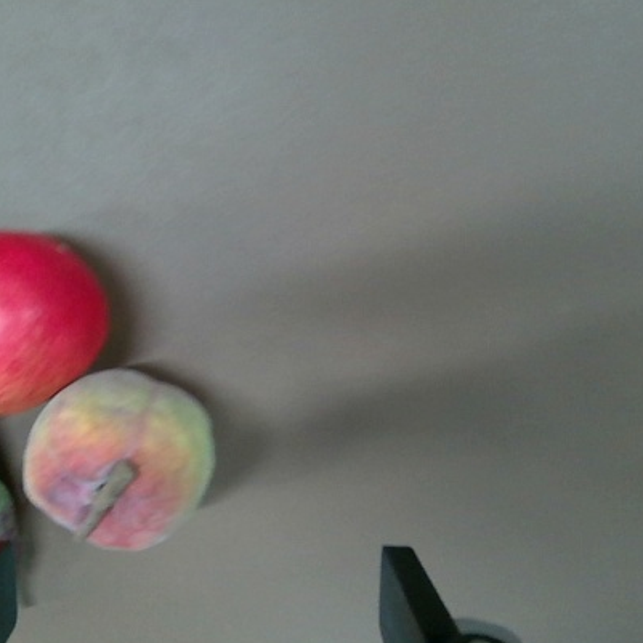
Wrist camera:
The red fruit at pixel column 4, row 321, as compared with the peach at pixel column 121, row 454, is found further to the left in the image.
Toward the red fruit at pixel column 4, row 321, the peach must move in the image in this vertical direction: up.
